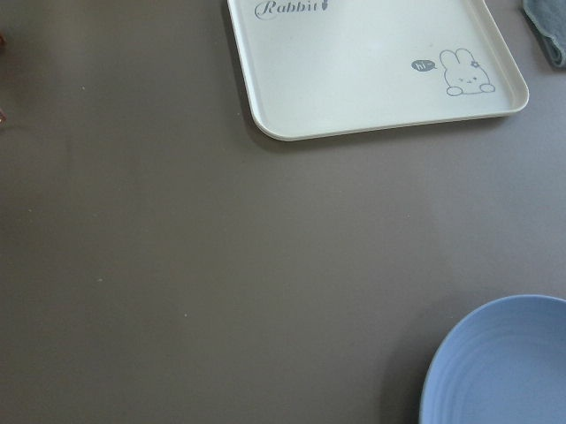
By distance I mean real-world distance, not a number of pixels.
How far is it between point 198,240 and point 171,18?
0.821 ft

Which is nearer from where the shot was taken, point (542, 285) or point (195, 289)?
point (195, 289)

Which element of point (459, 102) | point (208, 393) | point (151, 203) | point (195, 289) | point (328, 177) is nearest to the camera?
point (208, 393)

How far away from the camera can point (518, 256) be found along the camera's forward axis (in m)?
0.38

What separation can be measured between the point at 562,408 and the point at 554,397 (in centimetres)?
1.0

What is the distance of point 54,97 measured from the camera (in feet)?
1.26

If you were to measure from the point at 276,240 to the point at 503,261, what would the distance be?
8.31 inches

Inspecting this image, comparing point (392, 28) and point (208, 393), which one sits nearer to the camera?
point (208, 393)

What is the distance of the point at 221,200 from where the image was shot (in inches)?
14.42

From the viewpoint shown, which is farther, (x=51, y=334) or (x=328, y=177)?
(x=328, y=177)

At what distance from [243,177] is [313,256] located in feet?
0.32

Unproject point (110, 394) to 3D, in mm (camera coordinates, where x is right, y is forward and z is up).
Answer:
(-126, 298, -131)

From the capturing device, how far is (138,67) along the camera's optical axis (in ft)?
1.34

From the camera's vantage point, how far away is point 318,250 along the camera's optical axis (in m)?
0.36

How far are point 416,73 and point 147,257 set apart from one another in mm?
338

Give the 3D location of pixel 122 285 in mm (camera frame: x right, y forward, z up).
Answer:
(-128, 328, -57)

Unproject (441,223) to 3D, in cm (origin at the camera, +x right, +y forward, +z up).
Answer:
(14.8, 38.5, -0.8)

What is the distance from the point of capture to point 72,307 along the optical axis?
0.32 meters

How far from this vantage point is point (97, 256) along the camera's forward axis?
0.33 m

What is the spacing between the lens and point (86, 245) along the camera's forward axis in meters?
0.34

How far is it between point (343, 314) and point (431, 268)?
0.09m

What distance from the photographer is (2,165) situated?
0.35 metres

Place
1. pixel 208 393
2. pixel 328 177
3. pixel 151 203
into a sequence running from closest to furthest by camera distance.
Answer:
pixel 208 393 < pixel 151 203 < pixel 328 177
